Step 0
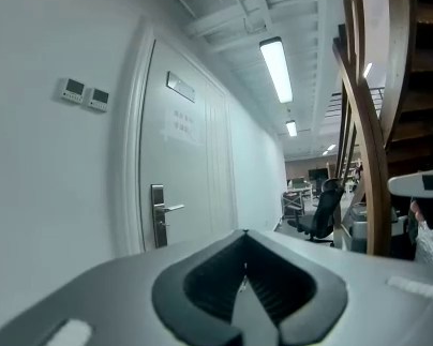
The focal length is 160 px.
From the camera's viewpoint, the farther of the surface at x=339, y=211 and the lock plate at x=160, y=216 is the surface at x=339, y=211.
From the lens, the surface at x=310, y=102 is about 2.56 m away.
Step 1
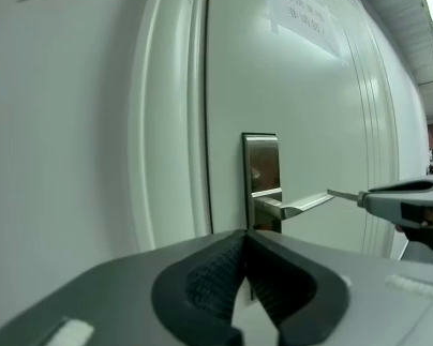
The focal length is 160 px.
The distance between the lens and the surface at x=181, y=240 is 0.22 m.
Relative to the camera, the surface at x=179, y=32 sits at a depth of 0.20 m.
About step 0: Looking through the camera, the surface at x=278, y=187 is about 3.58 m away.
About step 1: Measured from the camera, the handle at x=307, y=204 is 0.22 m away.
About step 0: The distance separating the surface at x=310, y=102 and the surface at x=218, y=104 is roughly 2.24 m.
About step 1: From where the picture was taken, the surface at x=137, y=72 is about 0.18 m away.
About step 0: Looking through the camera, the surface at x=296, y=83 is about 2.03 m away.
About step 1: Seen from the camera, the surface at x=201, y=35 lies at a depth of 0.22 m.
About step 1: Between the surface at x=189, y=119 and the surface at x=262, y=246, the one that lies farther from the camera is the surface at x=189, y=119.
